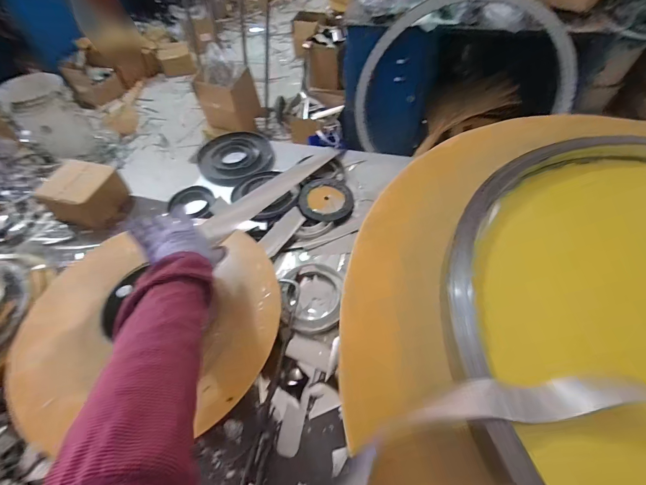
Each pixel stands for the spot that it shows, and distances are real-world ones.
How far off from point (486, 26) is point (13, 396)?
1756 mm

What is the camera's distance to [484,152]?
28.53 inches

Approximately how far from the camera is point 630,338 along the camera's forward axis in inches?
23.59

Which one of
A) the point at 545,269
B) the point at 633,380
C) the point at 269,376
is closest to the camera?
the point at 269,376

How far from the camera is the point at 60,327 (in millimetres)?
484

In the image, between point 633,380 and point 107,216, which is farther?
point 107,216

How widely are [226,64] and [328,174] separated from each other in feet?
4.371

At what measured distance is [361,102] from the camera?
5.145 ft

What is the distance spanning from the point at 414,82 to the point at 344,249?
49.56 inches

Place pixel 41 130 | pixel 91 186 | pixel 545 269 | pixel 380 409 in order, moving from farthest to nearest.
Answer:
pixel 41 130 > pixel 91 186 > pixel 545 269 > pixel 380 409

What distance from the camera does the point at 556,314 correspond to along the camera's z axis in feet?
2.366

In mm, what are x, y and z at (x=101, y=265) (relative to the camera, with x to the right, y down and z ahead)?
(-401, 42, 579)

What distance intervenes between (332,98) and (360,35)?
0.439m

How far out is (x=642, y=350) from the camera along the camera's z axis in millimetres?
581

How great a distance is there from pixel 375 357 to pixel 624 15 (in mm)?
1715

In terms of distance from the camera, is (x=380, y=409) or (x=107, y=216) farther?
(x=107, y=216)

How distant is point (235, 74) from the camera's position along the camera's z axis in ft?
5.633

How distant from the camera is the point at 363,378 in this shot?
443 mm

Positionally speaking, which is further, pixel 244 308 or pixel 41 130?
pixel 41 130

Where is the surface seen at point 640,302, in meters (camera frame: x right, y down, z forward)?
(0.574, 0.109, 0.579)

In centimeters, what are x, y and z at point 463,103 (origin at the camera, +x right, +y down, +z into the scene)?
(74.3, -73.4, 169.6)

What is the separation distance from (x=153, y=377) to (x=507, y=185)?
0.648 metres

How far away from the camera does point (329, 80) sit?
2018 millimetres
